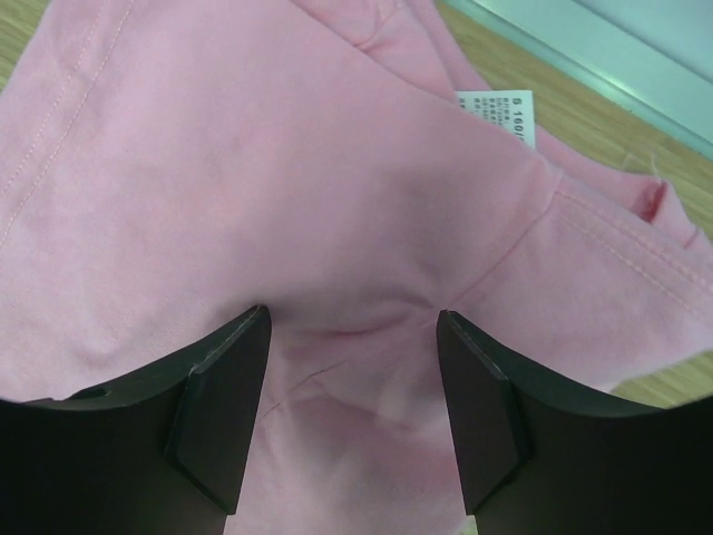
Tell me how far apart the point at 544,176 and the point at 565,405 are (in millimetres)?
100

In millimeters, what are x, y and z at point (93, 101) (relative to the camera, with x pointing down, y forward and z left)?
(-60, 158, 97)

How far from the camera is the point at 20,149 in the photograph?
0.519 feet

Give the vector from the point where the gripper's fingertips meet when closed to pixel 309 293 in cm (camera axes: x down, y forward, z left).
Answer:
(-0.9, 0.4, 1.4)

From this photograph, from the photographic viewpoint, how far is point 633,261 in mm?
149

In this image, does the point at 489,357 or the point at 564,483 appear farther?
the point at 489,357

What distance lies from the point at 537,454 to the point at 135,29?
183mm

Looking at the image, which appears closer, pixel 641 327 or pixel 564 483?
pixel 564 483

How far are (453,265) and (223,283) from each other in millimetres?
83

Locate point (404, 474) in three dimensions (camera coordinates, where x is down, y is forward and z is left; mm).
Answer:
(74, 155, -17)

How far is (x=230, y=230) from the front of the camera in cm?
15.9

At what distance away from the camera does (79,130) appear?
15.8 cm

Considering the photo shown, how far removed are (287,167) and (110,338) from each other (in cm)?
9.1

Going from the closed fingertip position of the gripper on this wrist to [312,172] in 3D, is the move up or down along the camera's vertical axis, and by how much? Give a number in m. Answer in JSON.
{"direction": "up", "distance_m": 0.052}

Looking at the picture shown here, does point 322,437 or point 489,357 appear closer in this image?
point 489,357

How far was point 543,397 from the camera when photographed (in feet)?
0.245

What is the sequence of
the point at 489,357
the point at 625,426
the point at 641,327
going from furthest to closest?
the point at 641,327, the point at 489,357, the point at 625,426

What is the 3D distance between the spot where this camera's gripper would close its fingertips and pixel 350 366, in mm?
19

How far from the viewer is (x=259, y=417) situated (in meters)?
0.158

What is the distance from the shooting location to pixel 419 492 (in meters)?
0.155

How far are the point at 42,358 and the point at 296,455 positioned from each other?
10.1cm

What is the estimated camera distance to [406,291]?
0.154 metres

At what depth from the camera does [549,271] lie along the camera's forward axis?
0.151m

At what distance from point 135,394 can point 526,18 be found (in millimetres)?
175

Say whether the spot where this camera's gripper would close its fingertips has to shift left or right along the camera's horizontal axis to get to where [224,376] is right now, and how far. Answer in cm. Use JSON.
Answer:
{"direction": "left", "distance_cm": 2.9}

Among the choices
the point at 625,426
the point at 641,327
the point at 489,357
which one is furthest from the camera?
the point at 641,327

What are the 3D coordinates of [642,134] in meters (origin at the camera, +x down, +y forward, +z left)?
(-0.050, 0.161, -0.106)
